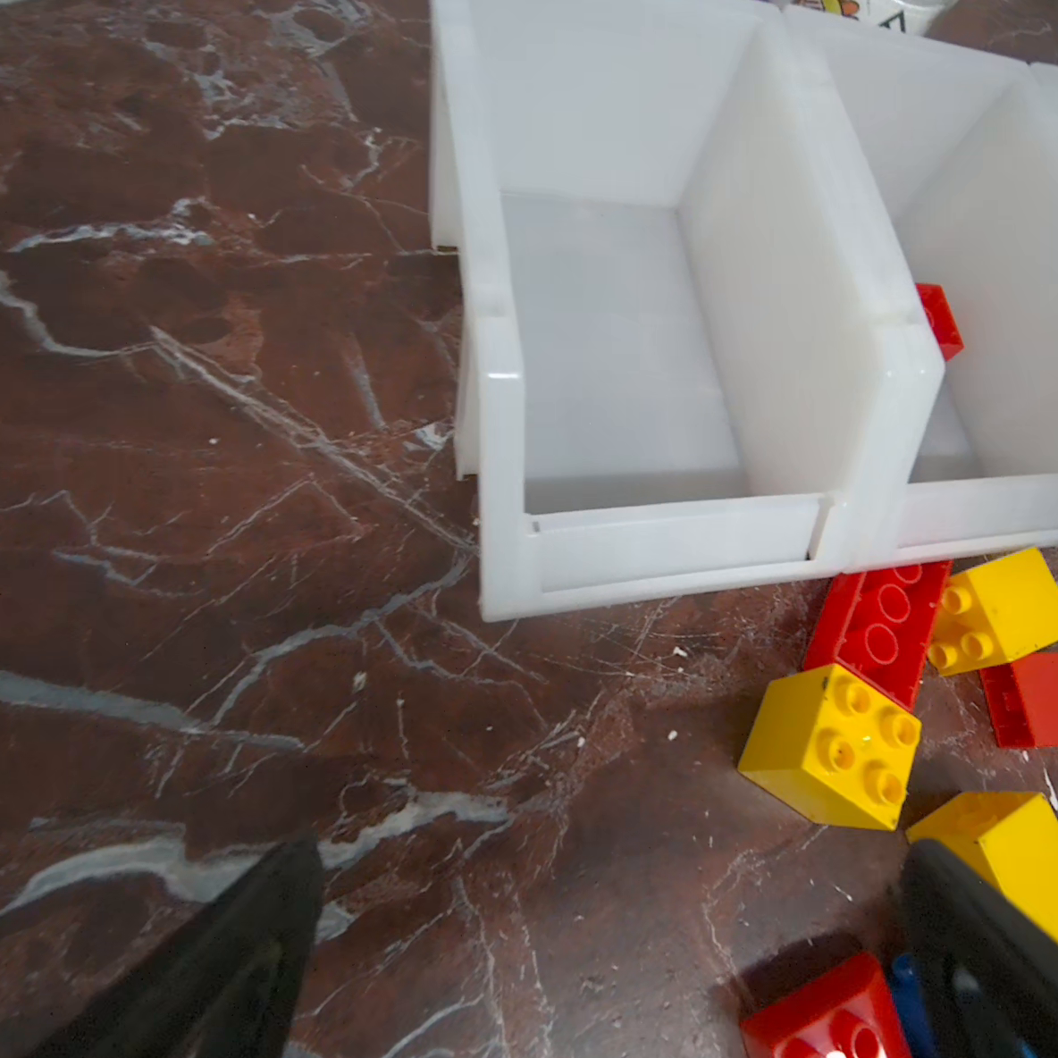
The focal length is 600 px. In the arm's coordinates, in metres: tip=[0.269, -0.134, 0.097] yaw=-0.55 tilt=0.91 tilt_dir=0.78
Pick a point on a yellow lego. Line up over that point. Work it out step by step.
Yellow lego: pixel (828, 751)
Going straight down, the gripper lands at: (517, 843)
Offset right in the picture ≈ 0.077 m
Offset up in the picture ≈ 0.021 m
Picture right, in the arm's axes = (cos(yaw), sin(yaw)) = (cos(-0.55), sin(-0.55)) = (0.853, -0.523)
Picture up, in the arm's axes = (-sin(yaw), cos(yaw)) = (0.523, 0.853)
Move = offset right × picture right + offset up × picture up = 0.077 × (0.853, -0.523) + 0.021 × (0.523, 0.853) = (0.077, -0.022) m
Goal = tip + move = (0.269, -0.134) + (0.077, -0.022) = (0.346, -0.156) m
Distance to move = √(0.077² + (-0.022)²) = 0.080 m
Lined up before moving (within 0.02 m)? 0.080 ≥ 0.02, so no
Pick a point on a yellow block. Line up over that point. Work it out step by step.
Yellow block: pixel (1001, 830)
Going straight down, the gripper lands at: (517, 843)
Offset right in the picture ≈ 0.142 m
Offset up in the picture ≈ 0.002 m
Picture right, in the arm's axes = (cos(yaw), sin(yaw)) = (cos(-0.55), sin(-0.55)) = (0.853, -0.523)
Picture up, in the arm's axes = (-sin(yaw), cos(yaw)) = (0.523, 0.853)
Move = offset right × picture right + offset up × picture up = 0.142 × (0.853, -0.523) + 0.002 × (0.523, 0.853) = (0.122, -0.073) m
Goal = tip + move = (0.269, -0.134) + (0.122, -0.073) = (0.391, -0.207) m
Distance to move = √(0.122² + (-0.073)²) = 0.142 m
Lined up before moving (within 0.02 m)? 0.142 ≥ 0.02, so no
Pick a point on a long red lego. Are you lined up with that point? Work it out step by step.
Long red lego: pixel (882, 607)
Going straight down, the gripper lands at: (517, 843)
Offset right in the picture ≈ 0.120 m
Offset up in the picture ≈ 0.069 m
Picture right, in the arm's axes = (cos(yaw), sin(yaw)) = (cos(-0.55), sin(-0.55)) = (0.853, -0.523)
Picture up, in the arm's axes = (-sin(yaw), cos(yaw)) = (0.523, 0.853)
Move = offset right × picture right + offset up × picture up = 0.120 × (0.853, -0.523) + 0.069 × (0.523, 0.853) = (0.138, -0.004) m
Goal = tip + move = (0.269, -0.134) + (0.138, -0.004) = (0.407, -0.138) m
Distance to move = √(0.138² + (-0.004)²) = 0.138 m
Lined up (within 0.02 m)? 0.138 ≥ 0.02, so no
